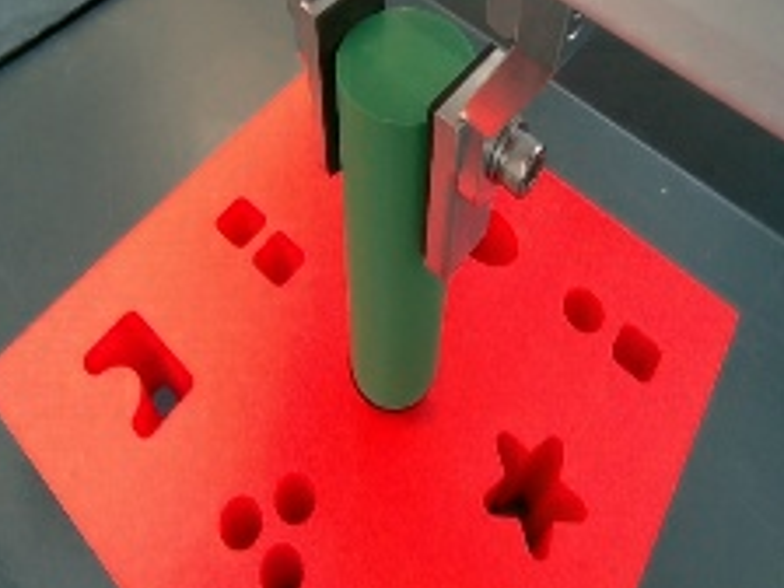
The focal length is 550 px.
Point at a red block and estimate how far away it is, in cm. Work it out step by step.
Pixel: (288, 544)
Opposite edges: (35, 325), (650, 559)
Size in pixels = sqrt((650 - 35)^2 + (559 - 325)^2) = 658 px
True size ≈ 24.7 cm
Distance = focal length * true size / size in pixels = 550 * 24.7 / 658 = 20.6 cm
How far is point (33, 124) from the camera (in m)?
0.342
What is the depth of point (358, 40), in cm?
12.8
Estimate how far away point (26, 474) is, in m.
0.247
